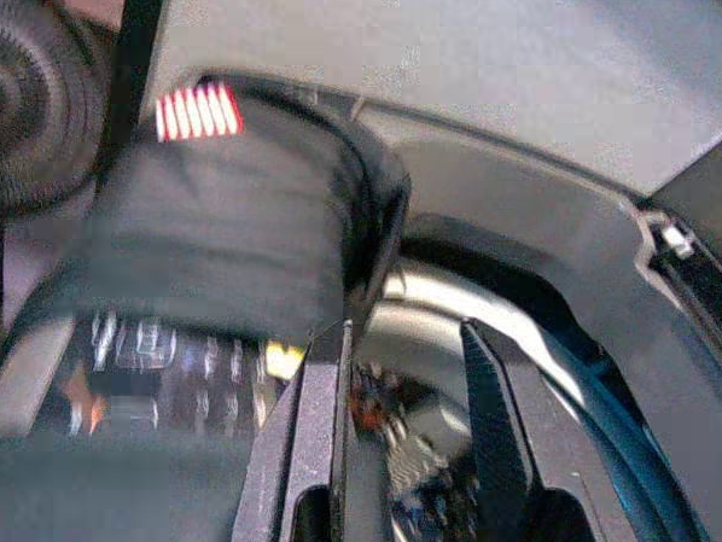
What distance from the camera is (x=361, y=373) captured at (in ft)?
1.651

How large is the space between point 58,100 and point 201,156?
563mm

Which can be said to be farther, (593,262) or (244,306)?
(593,262)

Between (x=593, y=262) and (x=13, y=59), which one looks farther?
(x=13, y=59)

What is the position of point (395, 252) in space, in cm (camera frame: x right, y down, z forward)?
(2.1, -1.1, 30.3)

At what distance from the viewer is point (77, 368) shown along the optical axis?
13.7cm

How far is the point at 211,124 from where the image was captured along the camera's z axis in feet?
0.783

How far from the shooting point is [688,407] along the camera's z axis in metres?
0.319

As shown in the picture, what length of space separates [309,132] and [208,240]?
0.320 ft

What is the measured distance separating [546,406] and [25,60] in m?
0.765

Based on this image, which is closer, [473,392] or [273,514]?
[273,514]

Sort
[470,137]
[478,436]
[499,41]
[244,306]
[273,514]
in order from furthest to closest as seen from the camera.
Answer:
1. [499,41]
2. [470,137]
3. [244,306]
4. [478,436]
5. [273,514]

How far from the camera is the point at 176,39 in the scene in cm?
42.3

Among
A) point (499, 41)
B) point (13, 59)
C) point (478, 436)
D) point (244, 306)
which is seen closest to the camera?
point (478, 436)

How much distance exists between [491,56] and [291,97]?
0.294 metres

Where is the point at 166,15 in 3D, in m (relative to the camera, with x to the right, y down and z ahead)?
(-0.165, -0.216, 0.408)

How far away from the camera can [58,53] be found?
62.9 cm

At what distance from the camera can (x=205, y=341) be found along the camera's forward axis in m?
0.150

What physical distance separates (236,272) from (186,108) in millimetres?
122

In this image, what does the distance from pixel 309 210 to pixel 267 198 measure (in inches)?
0.73

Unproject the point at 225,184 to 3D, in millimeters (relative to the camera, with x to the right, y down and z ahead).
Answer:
(-58, -37, 209)

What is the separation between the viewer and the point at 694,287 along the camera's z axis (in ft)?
1.136

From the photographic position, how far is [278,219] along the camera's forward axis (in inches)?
7.85
